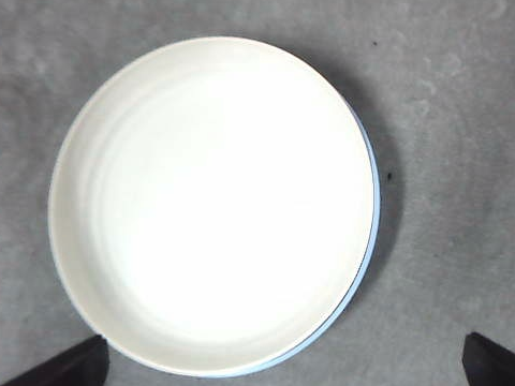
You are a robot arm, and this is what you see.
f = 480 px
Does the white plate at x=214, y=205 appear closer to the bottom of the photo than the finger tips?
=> no
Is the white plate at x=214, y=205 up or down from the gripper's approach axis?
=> down
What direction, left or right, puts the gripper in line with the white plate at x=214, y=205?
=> left
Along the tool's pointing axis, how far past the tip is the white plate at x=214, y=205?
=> 19.9 cm
